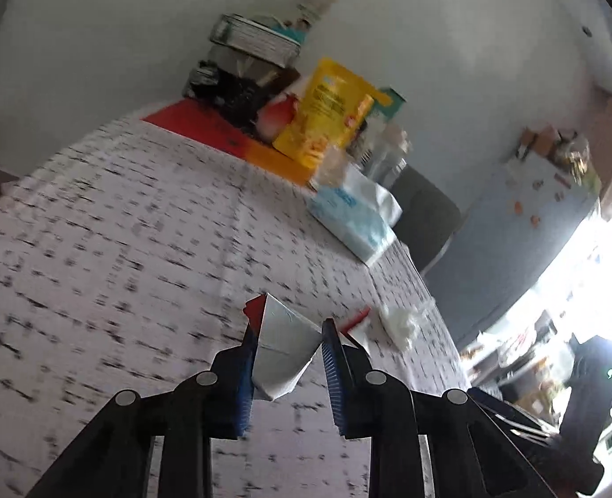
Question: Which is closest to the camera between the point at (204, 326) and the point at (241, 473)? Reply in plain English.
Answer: The point at (241, 473) is closer to the camera.

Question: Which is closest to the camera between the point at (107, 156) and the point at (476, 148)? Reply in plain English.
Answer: The point at (107, 156) is closer to the camera.

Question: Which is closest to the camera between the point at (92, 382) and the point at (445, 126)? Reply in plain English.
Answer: The point at (92, 382) is closer to the camera.

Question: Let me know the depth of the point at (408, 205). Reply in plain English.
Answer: About 985 mm from the camera.

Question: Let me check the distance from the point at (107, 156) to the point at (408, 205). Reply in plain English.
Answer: Roughly 963 mm.

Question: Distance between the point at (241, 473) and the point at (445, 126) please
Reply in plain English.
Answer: roughly 1252 mm

